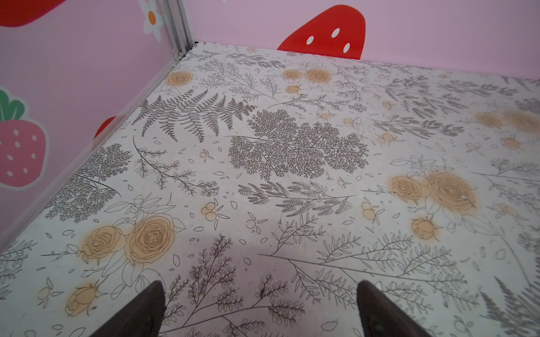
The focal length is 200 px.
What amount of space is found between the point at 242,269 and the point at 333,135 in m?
0.16

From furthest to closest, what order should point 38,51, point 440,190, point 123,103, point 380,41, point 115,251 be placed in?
point 380,41 > point 123,103 > point 38,51 > point 440,190 > point 115,251

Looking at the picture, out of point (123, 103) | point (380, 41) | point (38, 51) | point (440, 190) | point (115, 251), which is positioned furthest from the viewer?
point (380, 41)

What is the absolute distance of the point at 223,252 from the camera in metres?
0.15

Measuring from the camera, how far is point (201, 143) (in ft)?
0.72

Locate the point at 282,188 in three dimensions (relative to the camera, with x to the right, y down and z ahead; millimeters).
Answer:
(12, 18, 187)

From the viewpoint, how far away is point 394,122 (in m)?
0.24

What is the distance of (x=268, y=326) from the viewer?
0.12 m

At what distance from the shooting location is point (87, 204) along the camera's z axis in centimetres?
17.6

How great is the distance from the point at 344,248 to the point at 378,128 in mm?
145

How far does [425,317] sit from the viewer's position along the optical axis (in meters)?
0.13

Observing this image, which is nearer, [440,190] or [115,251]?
[115,251]

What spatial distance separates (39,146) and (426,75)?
1.663 feet

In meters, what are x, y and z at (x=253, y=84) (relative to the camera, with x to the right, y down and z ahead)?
(-0.025, -0.112, 0.288)

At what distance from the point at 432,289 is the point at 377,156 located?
0.377 feet

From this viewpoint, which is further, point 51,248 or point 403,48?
point 403,48

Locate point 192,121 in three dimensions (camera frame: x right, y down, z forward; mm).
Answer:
(-96, -53, 242)

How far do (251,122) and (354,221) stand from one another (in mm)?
152

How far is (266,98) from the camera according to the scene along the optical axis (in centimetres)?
26.8

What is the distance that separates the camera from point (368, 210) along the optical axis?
174 mm

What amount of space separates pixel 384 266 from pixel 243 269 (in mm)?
106

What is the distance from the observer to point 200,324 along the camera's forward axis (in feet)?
0.41

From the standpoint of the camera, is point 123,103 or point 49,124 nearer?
point 49,124
